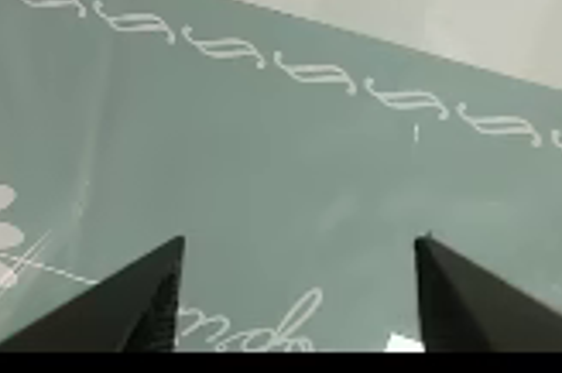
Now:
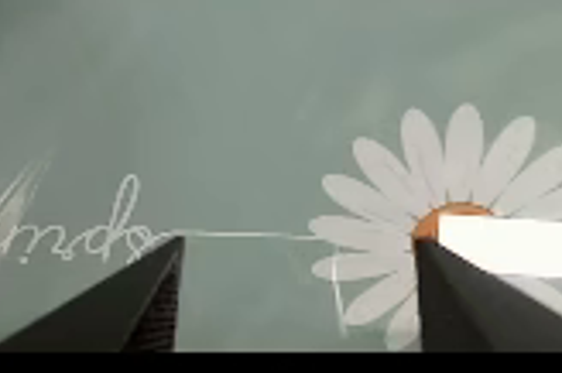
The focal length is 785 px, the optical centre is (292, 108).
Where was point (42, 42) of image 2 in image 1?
[285, 148]
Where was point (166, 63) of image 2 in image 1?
[396, 198]
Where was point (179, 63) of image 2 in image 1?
[409, 201]
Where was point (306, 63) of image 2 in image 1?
[529, 234]
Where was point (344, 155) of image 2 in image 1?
hidden
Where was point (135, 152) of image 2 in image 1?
[331, 269]
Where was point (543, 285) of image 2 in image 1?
out of view
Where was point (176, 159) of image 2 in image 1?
[368, 286]
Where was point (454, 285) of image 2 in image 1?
on the gripper
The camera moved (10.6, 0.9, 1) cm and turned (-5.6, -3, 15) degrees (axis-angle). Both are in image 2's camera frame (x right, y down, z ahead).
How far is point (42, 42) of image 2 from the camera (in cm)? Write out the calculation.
In image 1: (285, 148)
Lens distortion: small
Corrected for the turn = (285, 148) rotated by (5.6, 3, -15) degrees = (326, 67)
Parallax in x = 326 − 42 = 284 px
Pixels from centre = 326 − 292 = 34 px
Depth = (focal length × move right − pixels from centre × move ahead) / parallax = (785 × 10.6 − 34 × 1) / 284 = (8321 − 34) / 284 = 8287 / 284 = 29.2 cm
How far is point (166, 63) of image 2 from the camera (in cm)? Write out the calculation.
In image 1: (396, 198)
Lens distortion: small
Corrected for the turn = (396, 198) rotated by (5.6, 3, -15) degrees = (447, 87)
Parallax in x = 447 − 166 = 281 px
Pixels from centre = 447 − 292 = 155 px
Depth = (focal length × move right − pixels from centre × move ahead) / parallax = (785 × 10.6 − 155 × 1) / 281 = (8321 − 155) / 281 = 8166 / 281 = 29.1 cm
